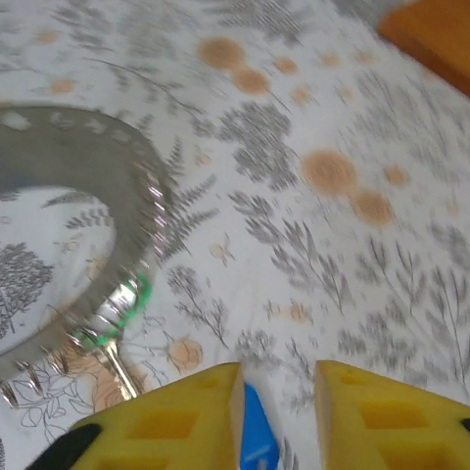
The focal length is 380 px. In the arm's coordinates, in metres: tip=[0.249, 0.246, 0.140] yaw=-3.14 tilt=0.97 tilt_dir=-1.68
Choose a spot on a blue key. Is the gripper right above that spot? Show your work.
Blue key: pixel (255, 436)
Where the gripper would land: (241, 419)
Gap right in the picture ≈ 0.007 m
Gap up in the picture ≈ -0.009 m
Picture right, in the arm's axes = (cos(yaw), sin(yaw)) = (cos(-3.14), sin(-3.14)) = (-1.000, -0.002)
Picture up, in the arm's axes = (-sin(yaw), cos(yaw)) = (0.002, -1.000)
Move = gap right · picture right + gap up · picture up = 0.007 · (-1.000, -0.002) + (-0.009) · (0.002, -1.000) = (-0.007, 0.009) m
New position = tip + move = (0.249, 0.246) + (-0.007, 0.009) = (0.242, 0.255) m
Distance to move = √((-0.007)² + 0.009²) = 0.011 m
Lined up (within 0.02 m)? 0.011 < 0.02, so yes
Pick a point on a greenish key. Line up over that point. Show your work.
Greenish key: pixel (127, 302)
Where the gripper would land: (241, 419)
Gap right in the picture ≈ -0.068 m
Gap up in the picture ≈ 0.061 m
Picture right, in the arm's axes = (cos(yaw), sin(yaw)) = (cos(-3.14), sin(-3.14)) = (-1.000, -0.002)
Picture up, in the arm's axes = (-sin(yaw), cos(yaw)) = (0.002, -1.000)
Move = gap right · picture right + gap up · picture up = -0.068 · (-1.000, -0.002) + 0.061 · (0.002, -1.000) = (0.068, -0.061) m
New position = tip + move = (0.249, 0.246) + (0.068, -0.061) = (0.317, 0.185) m
Distance to move = √(0.068² + (-0.061)²) = 0.091 m
Lined up before moving (within 0.02 m)? 0.091 ≥ 0.02, so no
